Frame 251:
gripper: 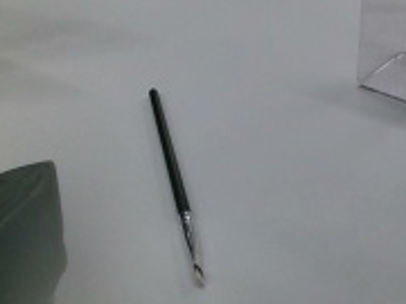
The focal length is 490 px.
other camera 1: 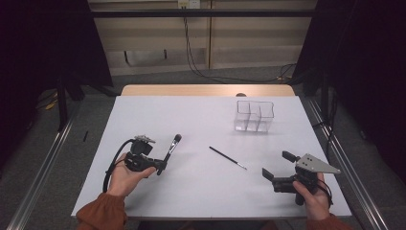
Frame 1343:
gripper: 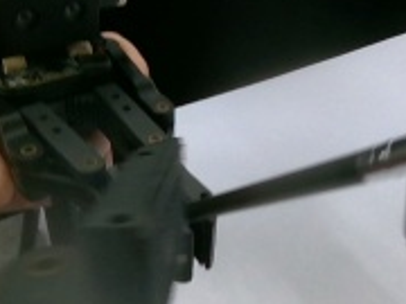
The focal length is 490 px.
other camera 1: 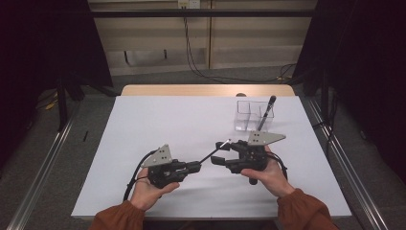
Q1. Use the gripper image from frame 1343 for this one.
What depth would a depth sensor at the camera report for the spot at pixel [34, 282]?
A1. 8 centimeters

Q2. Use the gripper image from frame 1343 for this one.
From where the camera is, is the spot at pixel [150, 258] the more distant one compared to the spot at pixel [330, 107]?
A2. no

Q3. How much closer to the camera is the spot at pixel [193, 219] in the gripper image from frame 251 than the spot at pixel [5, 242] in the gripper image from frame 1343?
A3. 139 centimeters

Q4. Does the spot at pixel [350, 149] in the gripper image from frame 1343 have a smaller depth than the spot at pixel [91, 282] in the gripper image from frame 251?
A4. no

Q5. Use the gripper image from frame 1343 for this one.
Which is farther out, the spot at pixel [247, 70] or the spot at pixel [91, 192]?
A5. the spot at pixel [247, 70]

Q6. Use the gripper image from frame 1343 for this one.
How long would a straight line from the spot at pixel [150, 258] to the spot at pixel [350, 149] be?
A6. 31 centimeters

